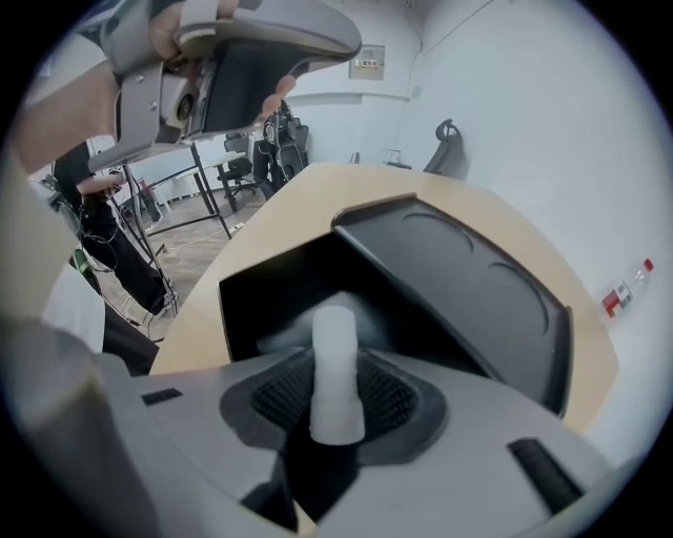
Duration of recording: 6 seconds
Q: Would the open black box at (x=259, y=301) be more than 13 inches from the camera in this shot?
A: No
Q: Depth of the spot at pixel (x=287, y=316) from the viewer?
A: 6.8 inches
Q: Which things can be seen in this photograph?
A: The photograph shows a gripper holding a white object, a black box with its lid, a table, a bottle with a label, office chairs and people.
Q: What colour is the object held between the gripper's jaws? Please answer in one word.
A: White
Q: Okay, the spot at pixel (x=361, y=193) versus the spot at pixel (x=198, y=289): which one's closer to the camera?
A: The spot at pixel (x=198, y=289)
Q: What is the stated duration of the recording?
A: The stated duration of the recording is 6 seconds.
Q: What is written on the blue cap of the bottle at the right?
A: The bottle's cap is red, not blue.
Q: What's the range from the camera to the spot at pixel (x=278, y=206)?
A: 14.0 inches
